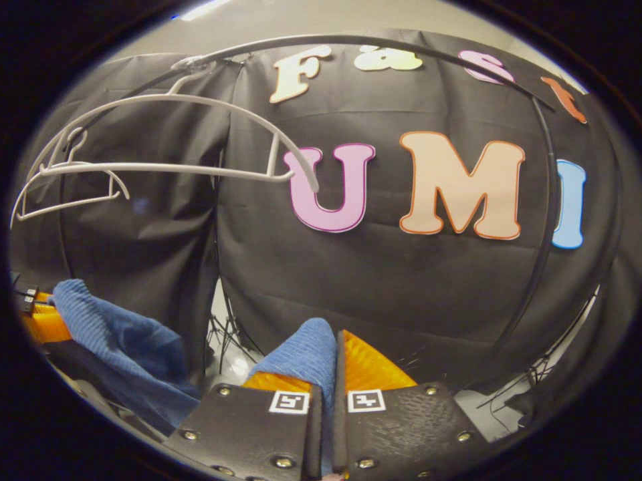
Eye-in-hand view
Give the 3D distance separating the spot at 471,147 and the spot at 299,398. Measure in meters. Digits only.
0.620
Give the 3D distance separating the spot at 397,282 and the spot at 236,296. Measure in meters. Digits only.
0.692
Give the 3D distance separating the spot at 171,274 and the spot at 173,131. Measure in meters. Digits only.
0.608
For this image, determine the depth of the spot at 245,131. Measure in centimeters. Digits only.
71.7
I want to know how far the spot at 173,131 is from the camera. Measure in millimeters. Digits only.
546
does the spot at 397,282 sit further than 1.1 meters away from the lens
No.
